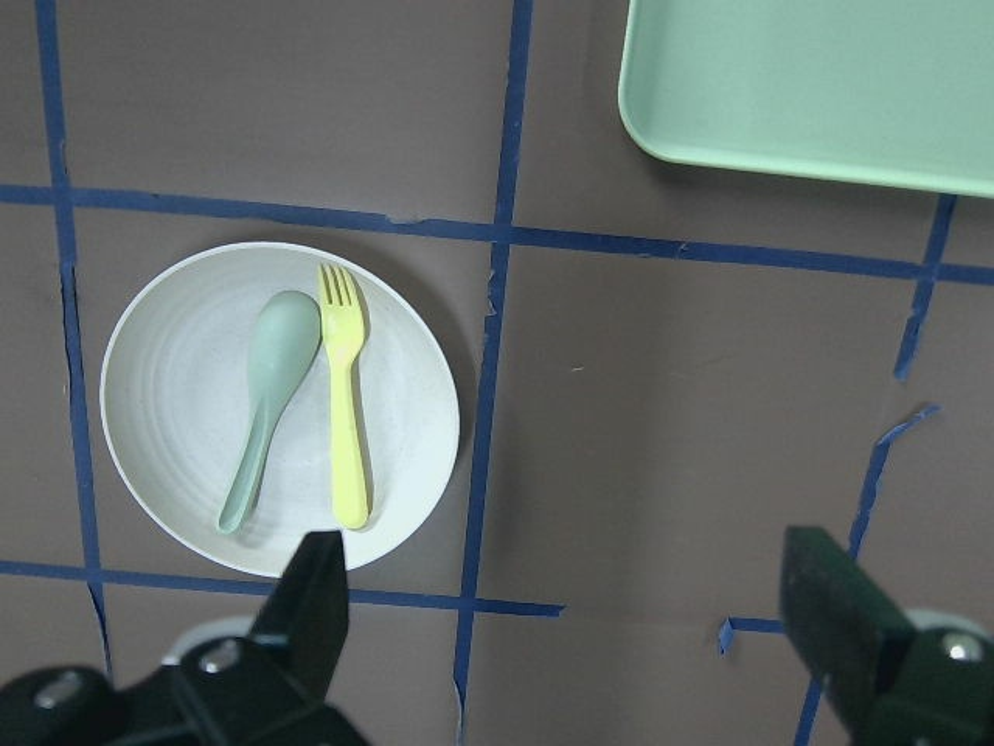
**Question:** After going 50 cm forward, am I still short of the plate at (171, 404)? Answer yes or no.
**Answer:** No

**Question:** Which way is the plate at (171, 404) from the fingertips, left or right, and how far?
**Answer:** Left: 21.2 cm

